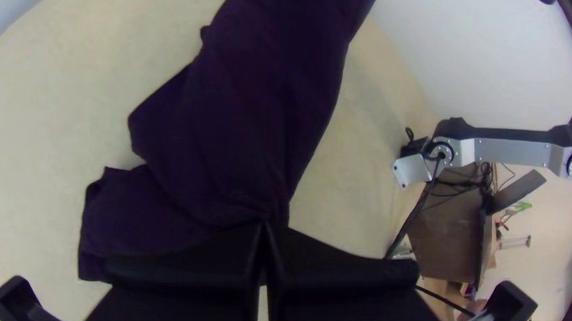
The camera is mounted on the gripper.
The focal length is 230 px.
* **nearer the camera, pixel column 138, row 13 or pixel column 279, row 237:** pixel column 279, row 237
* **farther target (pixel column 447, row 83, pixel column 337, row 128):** pixel column 447, row 83
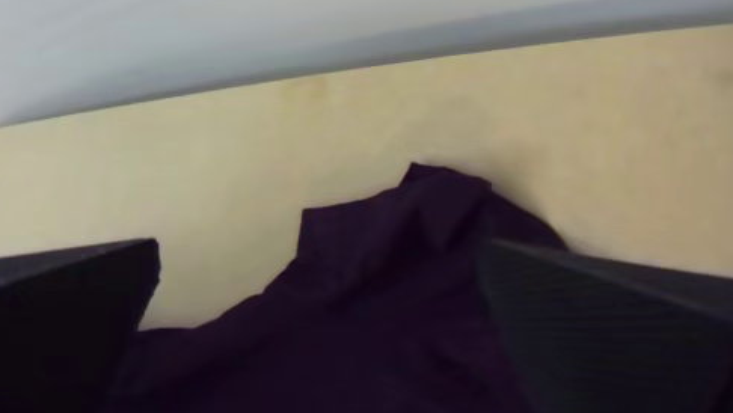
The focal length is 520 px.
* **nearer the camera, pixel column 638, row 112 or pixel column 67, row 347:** pixel column 67, row 347
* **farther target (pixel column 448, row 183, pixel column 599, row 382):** pixel column 448, row 183
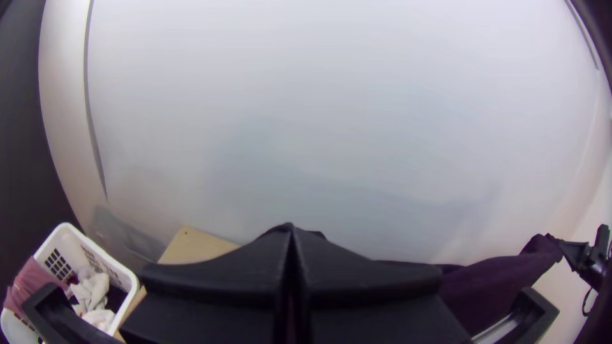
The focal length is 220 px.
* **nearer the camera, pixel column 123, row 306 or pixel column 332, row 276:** pixel column 332, row 276
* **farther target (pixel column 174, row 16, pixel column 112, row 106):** pixel column 112, row 106
